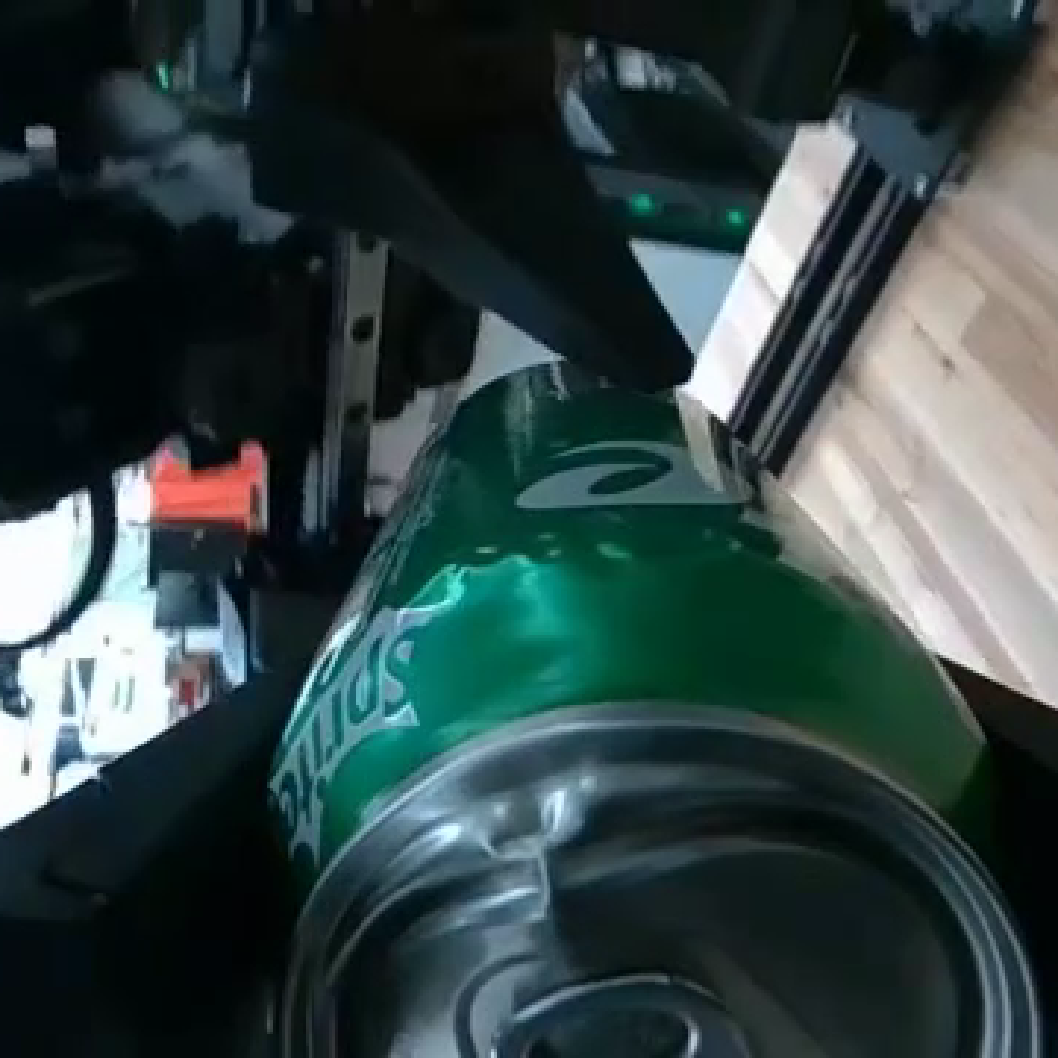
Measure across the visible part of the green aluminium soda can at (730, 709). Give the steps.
True size ≈ 5.7 cm
Edge pixels: (297, 713), (964, 708)
Apparent size = √((964 − 297)² + (713 − 708)²) = 667 px
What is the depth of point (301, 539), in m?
0.21
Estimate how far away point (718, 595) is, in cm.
7.8
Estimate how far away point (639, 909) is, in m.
0.07
